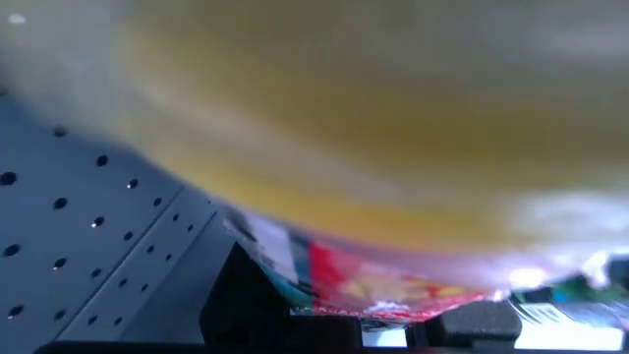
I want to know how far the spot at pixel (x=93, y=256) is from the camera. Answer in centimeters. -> 15.1
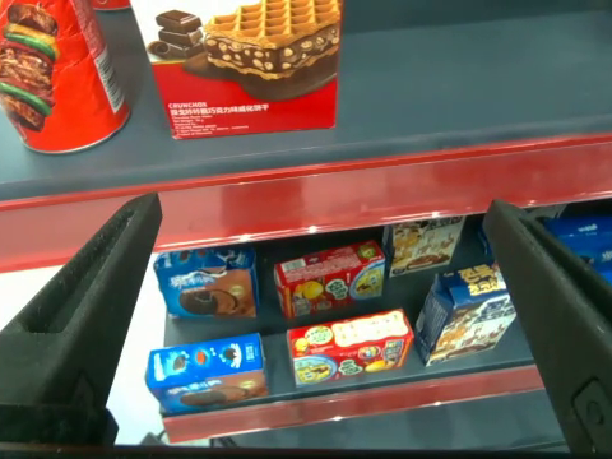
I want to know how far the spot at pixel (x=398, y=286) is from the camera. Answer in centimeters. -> 64.1
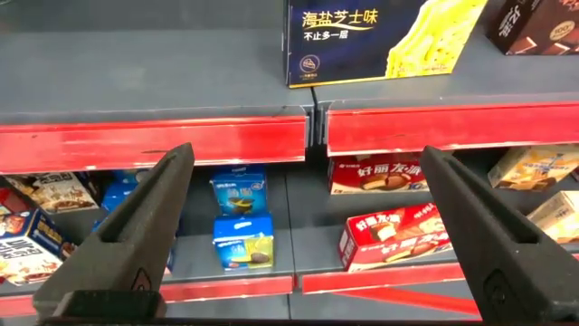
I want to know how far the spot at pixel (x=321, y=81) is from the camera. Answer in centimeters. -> 25.4
